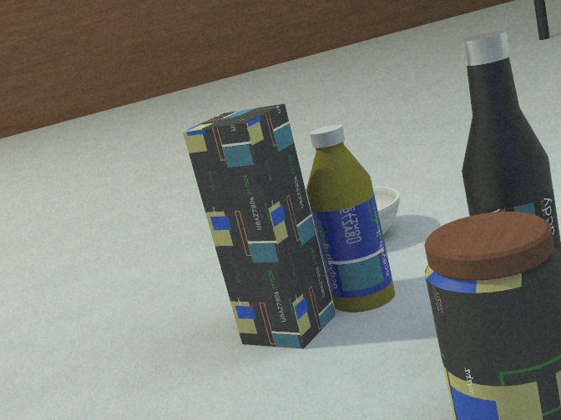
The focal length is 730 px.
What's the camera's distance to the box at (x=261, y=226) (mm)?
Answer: 609
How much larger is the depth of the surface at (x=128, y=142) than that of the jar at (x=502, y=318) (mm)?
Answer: 1720
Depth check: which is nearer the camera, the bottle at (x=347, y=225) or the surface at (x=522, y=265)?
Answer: surface at (x=522, y=265)
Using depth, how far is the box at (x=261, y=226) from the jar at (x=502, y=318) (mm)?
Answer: 253
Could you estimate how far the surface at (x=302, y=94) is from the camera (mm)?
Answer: 2200
